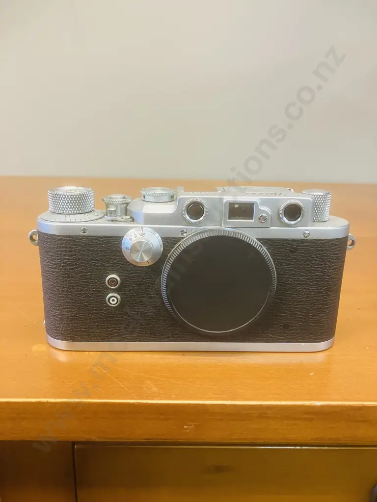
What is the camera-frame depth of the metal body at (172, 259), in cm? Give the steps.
Edge pixels: (28, 237), (356, 239)
Physical size across the view ≈ 14.4 cm
Size in the image = sqrt((356 - 28)^2 + (239 - 237)^2) = 328 px
Focal length ≈ 410 px
Depth = focal length * physical size / size in the image = 410 * 14.4 / 328 = 18.0 cm
